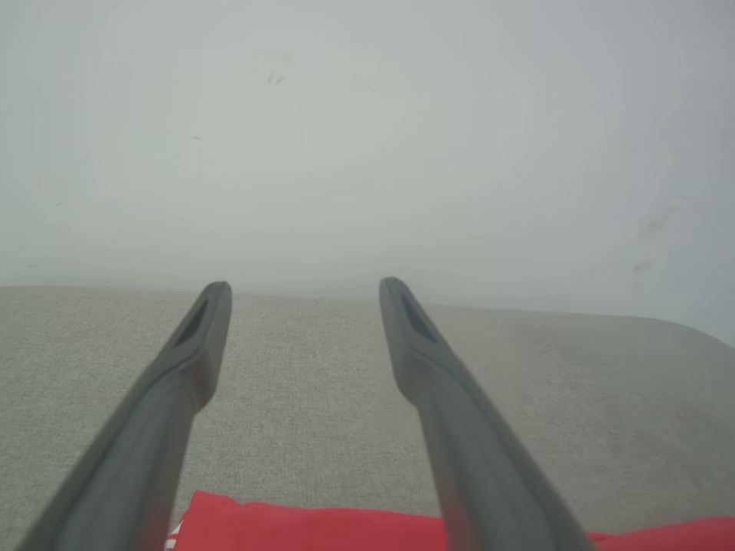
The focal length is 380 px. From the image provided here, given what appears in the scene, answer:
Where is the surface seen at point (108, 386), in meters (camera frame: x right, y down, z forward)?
(-0.214, 0.092, 0.287)

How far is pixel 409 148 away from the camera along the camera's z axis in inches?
23.60

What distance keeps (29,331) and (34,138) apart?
32.4 cm

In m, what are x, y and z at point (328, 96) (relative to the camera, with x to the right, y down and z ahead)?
(-0.058, -0.263, 0.537)

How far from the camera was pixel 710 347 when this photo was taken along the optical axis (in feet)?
1.843

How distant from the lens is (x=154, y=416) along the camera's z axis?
0.062 m

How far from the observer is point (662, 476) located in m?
0.325

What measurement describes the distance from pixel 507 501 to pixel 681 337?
0.673m

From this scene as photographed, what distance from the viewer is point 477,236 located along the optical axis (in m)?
0.698

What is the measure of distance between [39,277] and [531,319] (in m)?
0.770

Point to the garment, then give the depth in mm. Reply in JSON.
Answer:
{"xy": [372, 529], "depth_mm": 230}

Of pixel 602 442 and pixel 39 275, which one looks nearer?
pixel 602 442

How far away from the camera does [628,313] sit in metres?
0.871

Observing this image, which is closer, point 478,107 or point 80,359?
point 80,359

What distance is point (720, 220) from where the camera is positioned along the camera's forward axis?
0.805m

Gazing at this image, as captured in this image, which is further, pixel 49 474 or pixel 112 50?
pixel 112 50

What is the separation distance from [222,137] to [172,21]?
0.519ft

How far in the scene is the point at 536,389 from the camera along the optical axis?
15.51 inches
